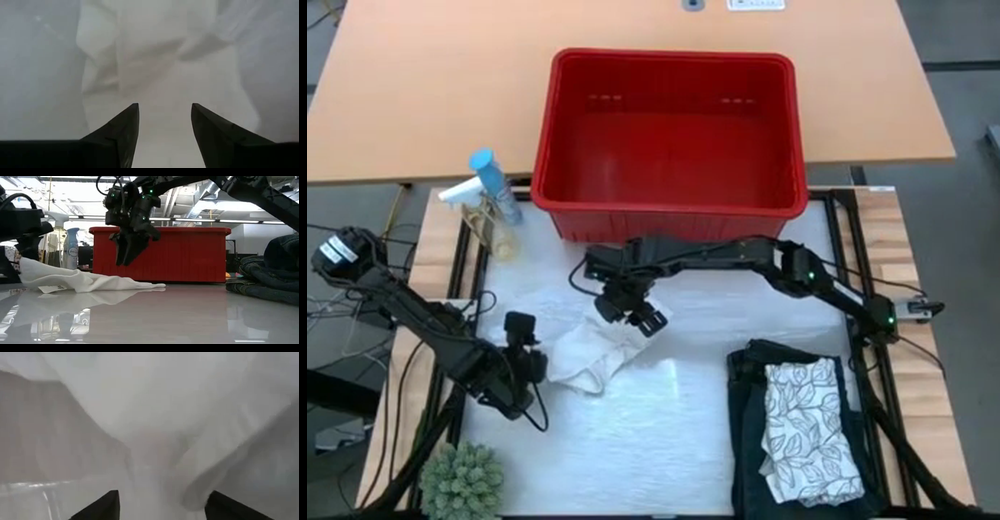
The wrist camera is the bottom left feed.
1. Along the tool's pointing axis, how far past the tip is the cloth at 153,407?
5.2 centimeters.
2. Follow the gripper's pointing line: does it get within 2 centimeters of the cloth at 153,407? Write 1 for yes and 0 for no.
0
